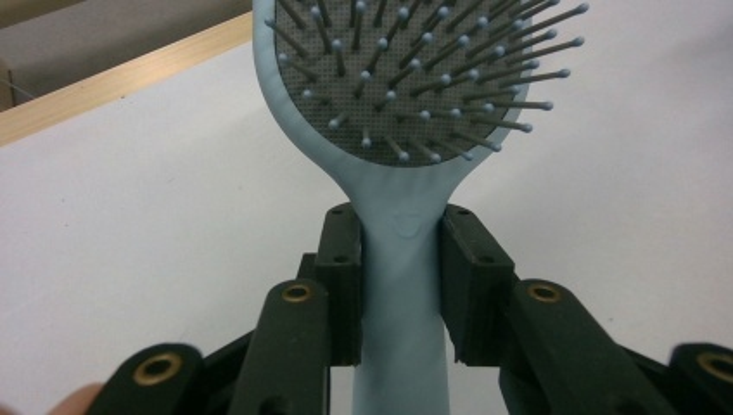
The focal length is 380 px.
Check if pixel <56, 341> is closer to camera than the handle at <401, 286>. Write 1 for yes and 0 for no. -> 0
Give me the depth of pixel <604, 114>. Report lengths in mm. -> About 266 mm.
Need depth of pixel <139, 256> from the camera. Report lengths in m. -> I'd say 0.224 m.
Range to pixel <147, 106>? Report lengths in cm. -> Roughly 31.1 cm.
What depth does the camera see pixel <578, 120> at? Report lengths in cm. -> Somewhere near 26.4 cm.
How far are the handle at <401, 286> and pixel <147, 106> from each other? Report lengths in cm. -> Somewhere around 30.9 cm.
